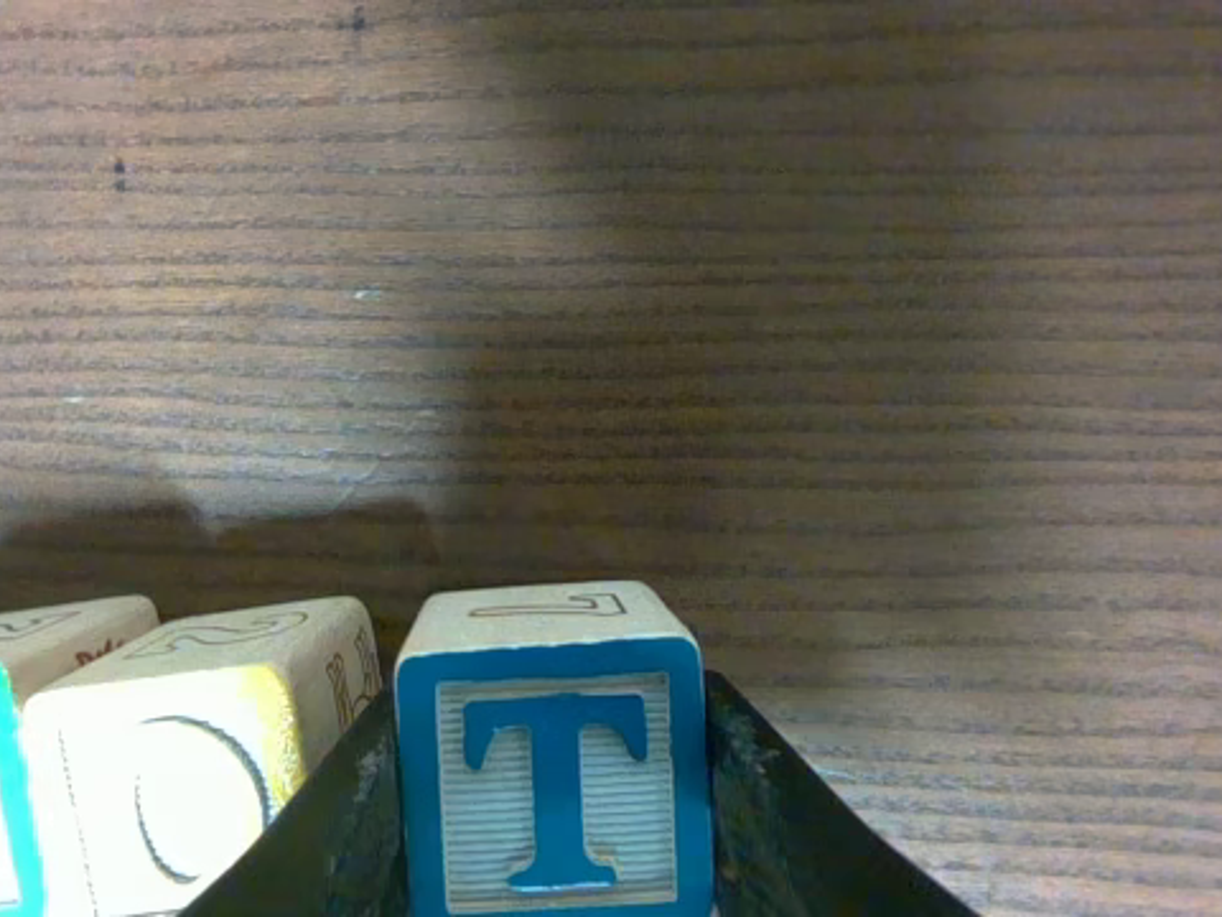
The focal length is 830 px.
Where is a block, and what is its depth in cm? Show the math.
Pixel: (551, 689)
Endpoints: (404, 759), (704, 745)
Size in pixels = √((704 − 404)² + (759 − 745)²) = 300 px
Physical size ≈ 2.9 cm
Depth = focal length × physical size / size in pixels = 830 × 2.9 / 300 = 8.0 cm
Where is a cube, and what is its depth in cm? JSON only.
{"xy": [182, 734], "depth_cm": 8.4}
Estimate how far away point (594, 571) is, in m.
0.111
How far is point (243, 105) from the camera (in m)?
0.111
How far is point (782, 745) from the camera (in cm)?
7.6
